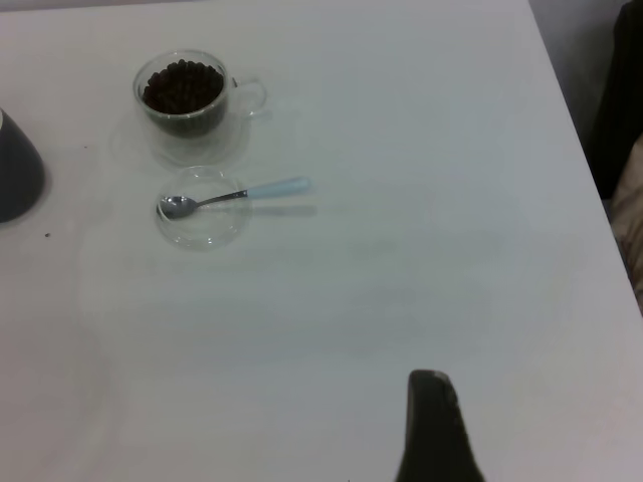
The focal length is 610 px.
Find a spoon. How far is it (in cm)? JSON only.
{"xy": [175, 206], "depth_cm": 56.7}
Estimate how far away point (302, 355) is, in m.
0.493
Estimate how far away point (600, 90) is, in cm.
90.4
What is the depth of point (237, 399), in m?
0.476
